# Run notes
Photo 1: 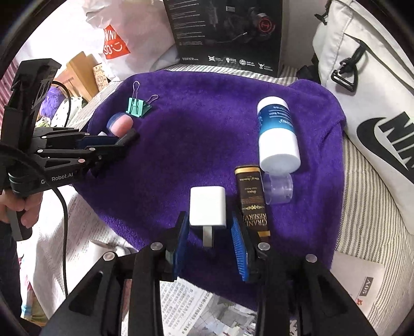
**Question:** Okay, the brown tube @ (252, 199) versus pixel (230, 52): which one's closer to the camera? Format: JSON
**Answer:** {"value": "brown tube @ (252, 199)"}

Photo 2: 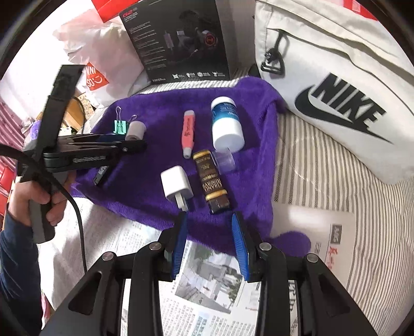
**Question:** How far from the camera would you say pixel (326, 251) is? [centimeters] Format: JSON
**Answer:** {"value_cm": 11.4}

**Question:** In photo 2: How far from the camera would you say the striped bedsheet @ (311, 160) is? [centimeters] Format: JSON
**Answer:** {"value_cm": 17.3}

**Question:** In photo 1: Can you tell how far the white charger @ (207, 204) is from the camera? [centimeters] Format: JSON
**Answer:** {"value_cm": 11.1}

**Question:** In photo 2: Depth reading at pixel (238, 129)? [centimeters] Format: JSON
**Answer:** {"value_cm": 17.3}

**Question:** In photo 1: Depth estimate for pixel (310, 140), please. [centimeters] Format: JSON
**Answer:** {"value_cm": 14.7}

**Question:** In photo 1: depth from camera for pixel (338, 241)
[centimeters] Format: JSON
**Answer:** {"value_cm": 10.5}

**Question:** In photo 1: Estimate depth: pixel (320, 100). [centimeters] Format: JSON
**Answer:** {"value_cm": 13.5}

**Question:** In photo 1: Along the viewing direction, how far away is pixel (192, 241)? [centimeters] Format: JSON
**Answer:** {"value_cm": 12.2}

